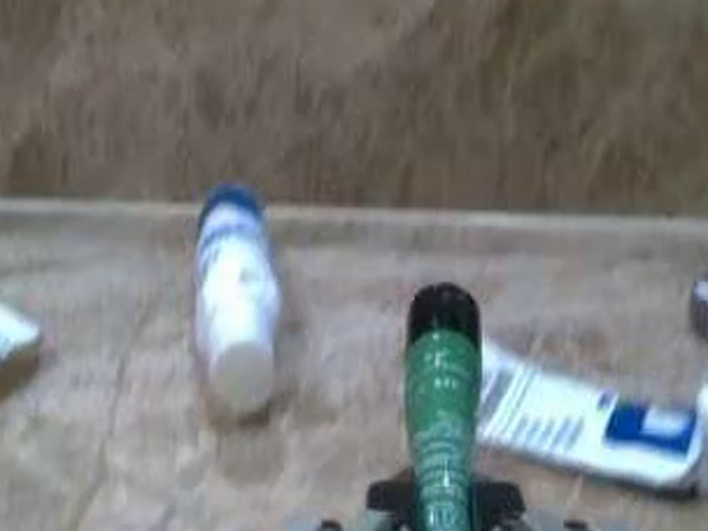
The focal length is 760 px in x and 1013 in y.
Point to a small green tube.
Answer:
[441, 397]

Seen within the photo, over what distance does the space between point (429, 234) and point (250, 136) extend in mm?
123

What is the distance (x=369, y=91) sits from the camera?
467 millimetres

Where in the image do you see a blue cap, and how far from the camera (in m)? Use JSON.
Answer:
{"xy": [231, 196], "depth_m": 0.401}

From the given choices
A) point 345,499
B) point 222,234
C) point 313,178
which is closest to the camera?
point 345,499

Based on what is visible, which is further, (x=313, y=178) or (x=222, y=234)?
(x=313, y=178)

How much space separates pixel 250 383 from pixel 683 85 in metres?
0.294

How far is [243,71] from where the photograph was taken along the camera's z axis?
47.6 cm

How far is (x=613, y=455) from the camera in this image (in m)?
0.277

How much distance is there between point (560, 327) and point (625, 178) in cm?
12.7

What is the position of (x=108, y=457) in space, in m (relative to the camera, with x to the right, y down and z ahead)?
(-0.095, 0.056, 0.301)

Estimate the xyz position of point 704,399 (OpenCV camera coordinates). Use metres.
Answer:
(0.127, 0.036, 0.267)

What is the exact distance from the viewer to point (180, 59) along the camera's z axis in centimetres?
48.1

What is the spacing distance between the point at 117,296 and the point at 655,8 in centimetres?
32.6

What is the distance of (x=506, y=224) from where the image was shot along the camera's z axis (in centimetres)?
46.3

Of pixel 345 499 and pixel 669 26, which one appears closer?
pixel 345 499

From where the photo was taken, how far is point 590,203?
0.462 meters

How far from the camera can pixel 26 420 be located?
0.324m

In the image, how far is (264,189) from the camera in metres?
0.491
